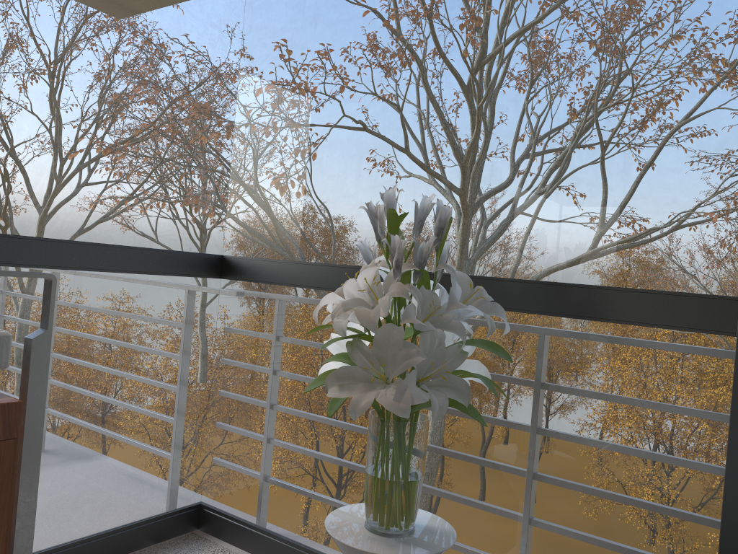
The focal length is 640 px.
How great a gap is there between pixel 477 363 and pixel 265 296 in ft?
19.1

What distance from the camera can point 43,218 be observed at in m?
20.7

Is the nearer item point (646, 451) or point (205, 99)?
point (646, 451)

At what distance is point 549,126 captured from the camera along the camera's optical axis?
12.6 feet

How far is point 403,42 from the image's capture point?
12410 millimetres

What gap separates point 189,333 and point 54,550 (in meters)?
5.38

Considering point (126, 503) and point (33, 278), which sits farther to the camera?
point (33, 278)

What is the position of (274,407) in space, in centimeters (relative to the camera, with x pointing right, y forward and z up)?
(-102, 689, -148)

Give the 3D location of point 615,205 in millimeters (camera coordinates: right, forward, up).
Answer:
(1344, 3479, 356)

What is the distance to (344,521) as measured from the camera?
1.50m

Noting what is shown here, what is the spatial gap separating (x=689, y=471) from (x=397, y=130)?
1955 inches

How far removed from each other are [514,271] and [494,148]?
33.2 feet

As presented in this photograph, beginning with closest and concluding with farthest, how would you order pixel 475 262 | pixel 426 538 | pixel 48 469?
pixel 426 538
pixel 48 469
pixel 475 262

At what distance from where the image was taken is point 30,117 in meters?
4.17

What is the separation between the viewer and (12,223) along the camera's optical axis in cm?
1885

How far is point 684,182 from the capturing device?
3325 mm

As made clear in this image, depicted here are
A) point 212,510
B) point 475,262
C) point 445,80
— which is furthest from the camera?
point 475,262

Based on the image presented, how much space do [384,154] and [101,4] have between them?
4872 mm

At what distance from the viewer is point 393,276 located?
1.41 m

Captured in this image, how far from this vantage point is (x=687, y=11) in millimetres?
3490

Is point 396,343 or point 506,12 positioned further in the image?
point 506,12

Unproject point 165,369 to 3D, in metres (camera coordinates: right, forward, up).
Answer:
(-17.44, 54.76, -8.48)

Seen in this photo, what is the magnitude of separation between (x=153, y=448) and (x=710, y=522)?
5248mm
